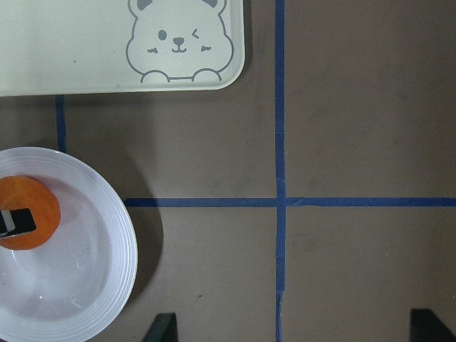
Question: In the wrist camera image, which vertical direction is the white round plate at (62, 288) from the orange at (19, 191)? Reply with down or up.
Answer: down

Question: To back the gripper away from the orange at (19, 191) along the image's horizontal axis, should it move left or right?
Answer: right

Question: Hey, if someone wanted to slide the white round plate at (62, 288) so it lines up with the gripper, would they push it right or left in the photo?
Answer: right

